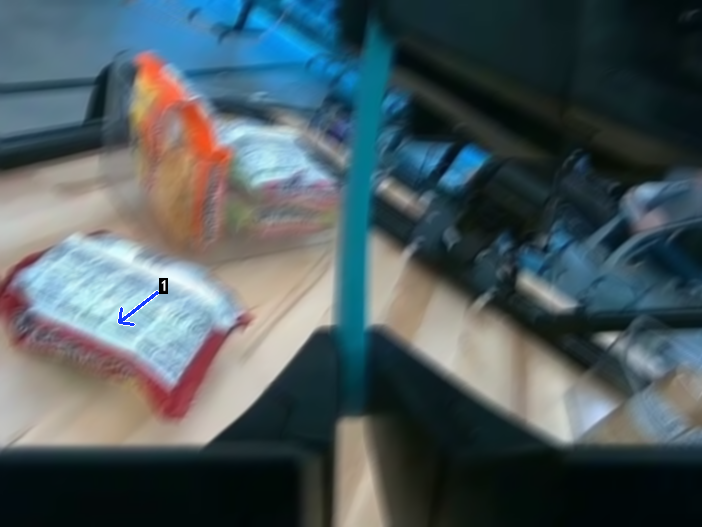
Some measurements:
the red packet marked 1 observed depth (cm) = 25.3
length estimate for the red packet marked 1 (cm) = 13.2
